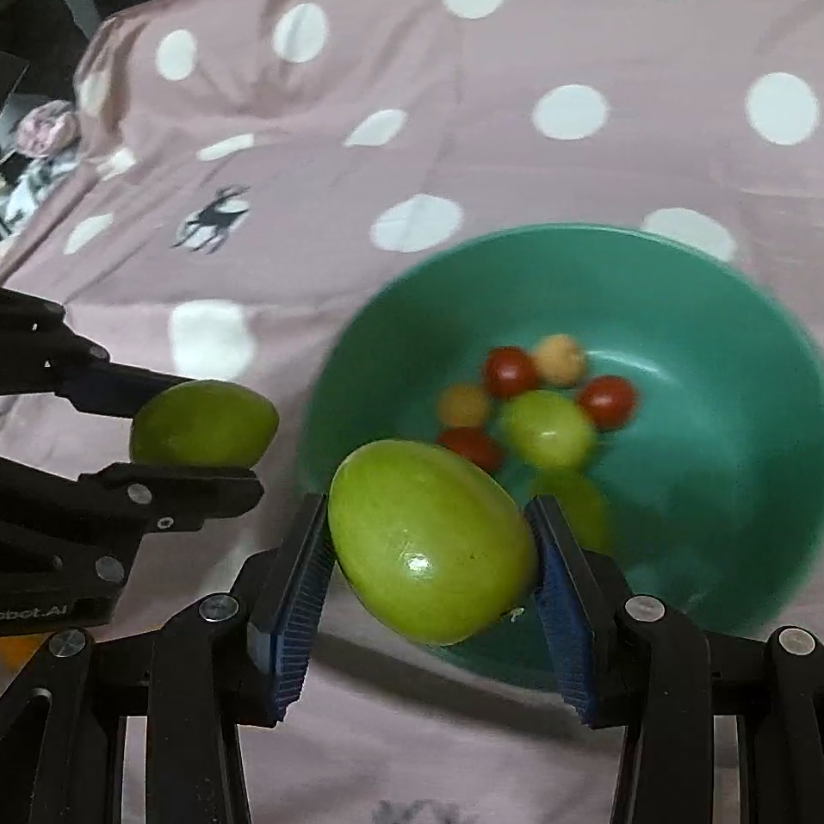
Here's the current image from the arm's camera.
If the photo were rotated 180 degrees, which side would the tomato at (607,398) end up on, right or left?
left

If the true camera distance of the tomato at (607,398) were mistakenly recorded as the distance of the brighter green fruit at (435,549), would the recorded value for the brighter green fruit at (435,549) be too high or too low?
too high

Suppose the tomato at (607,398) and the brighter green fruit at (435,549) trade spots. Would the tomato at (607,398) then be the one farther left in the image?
yes

